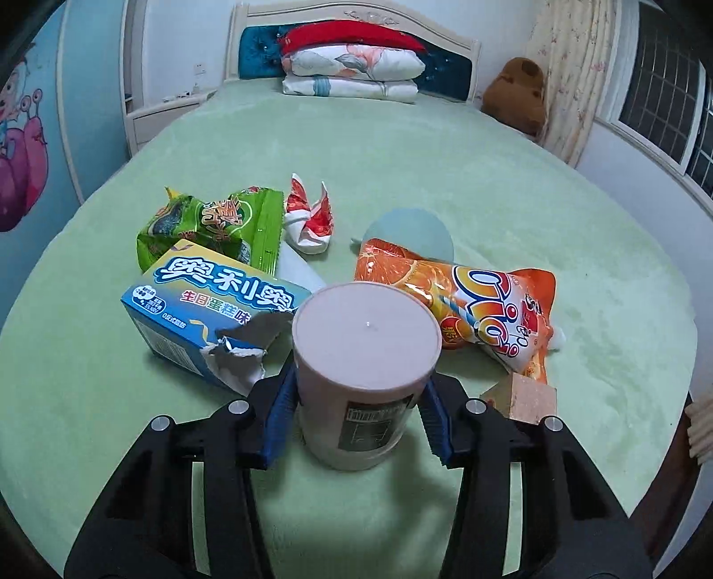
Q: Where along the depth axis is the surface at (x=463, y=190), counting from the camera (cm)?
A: 36.5 cm
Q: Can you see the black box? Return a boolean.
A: false
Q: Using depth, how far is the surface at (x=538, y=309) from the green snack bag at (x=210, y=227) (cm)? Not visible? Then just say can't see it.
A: 21.0 cm
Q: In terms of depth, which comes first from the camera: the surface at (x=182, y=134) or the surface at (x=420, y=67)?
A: the surface at (x=182, y=134)
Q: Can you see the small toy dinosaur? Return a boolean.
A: false
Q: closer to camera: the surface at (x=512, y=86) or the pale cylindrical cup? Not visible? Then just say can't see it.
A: the pale cylindrical cup
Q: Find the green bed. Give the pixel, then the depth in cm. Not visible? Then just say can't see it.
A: (x=513, y=187), 43.7 cm
